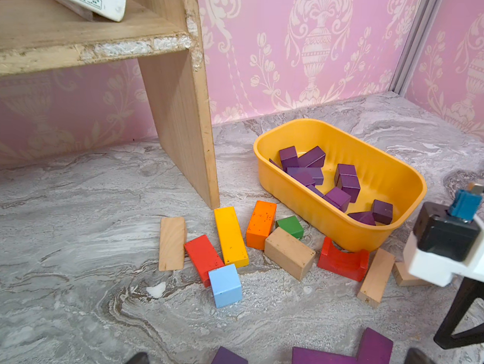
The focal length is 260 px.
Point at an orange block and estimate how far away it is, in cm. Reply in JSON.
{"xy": [264, 211], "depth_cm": 35.4}
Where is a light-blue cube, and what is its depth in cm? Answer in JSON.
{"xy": [224, 276], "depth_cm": 28.4}
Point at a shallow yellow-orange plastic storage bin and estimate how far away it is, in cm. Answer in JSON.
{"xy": [391, 182], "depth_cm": 41.4}
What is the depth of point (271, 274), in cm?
32.4
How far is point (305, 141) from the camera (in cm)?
48.3
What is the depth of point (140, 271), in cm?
31.3
